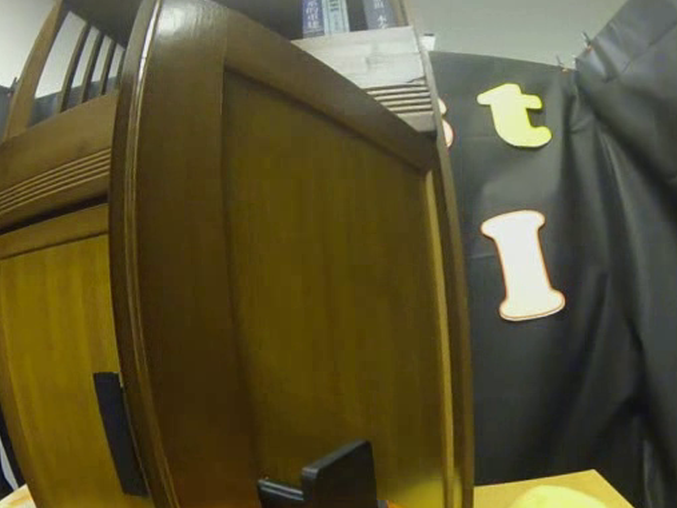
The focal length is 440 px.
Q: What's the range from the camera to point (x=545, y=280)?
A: 106.7 cm
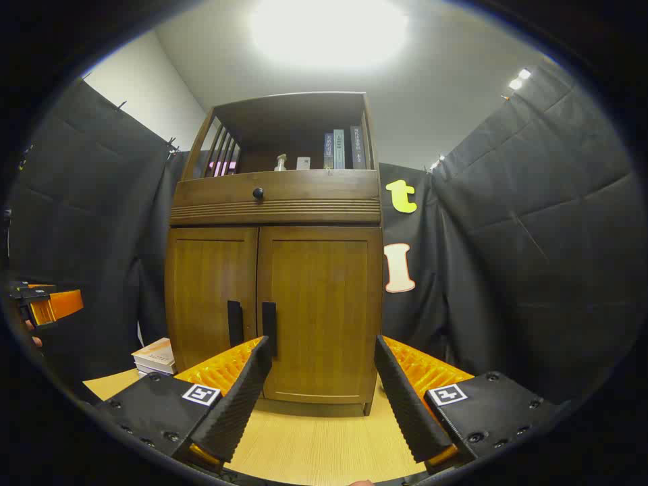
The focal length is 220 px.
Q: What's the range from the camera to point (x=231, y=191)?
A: 49.9 cm
